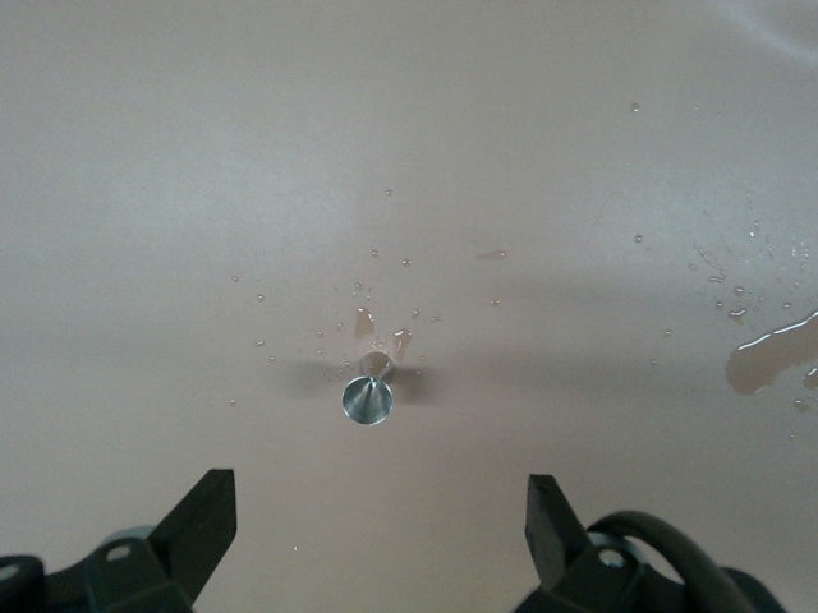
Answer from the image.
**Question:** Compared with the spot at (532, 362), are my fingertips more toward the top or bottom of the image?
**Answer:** Bottom

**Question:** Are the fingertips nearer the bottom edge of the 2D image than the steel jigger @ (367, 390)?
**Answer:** Yes

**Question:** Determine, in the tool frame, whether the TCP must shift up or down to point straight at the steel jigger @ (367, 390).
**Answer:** Down

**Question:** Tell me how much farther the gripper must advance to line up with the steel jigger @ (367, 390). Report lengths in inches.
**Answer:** ~12.2 in

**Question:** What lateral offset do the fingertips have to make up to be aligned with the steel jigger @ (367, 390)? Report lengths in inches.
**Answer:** Left by 1.3 in

